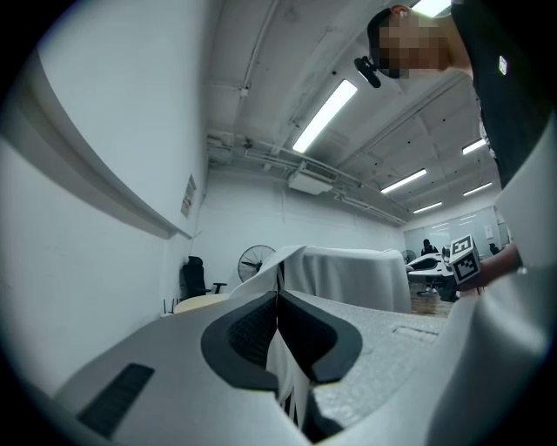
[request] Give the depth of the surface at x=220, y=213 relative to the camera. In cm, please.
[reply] 246.0 centimeters
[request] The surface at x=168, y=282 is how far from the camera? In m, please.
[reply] 1.279 meters
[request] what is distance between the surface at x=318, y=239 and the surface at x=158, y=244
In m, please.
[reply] 3.152 meters
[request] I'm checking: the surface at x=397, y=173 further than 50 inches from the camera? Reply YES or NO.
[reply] YES
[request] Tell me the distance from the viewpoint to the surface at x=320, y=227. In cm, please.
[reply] 336.7 centimeters
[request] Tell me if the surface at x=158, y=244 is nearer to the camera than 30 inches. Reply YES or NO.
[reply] NO
